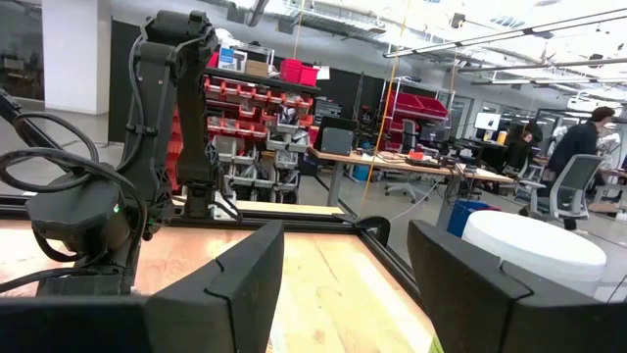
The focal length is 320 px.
farther from lens, point (x=503, y=68) or point (x=150, y=165):
point (x=503, y=68)
distance from camera to point (x=108, y=213) (inches):
10.6
direct distance point (x=316, y=288)–point (x=96, y=75) (inches):
217.8
range to point (x=96, y=75) (inches):
183.2
measured depth of point (x=316, y=288) (inches):
20.2
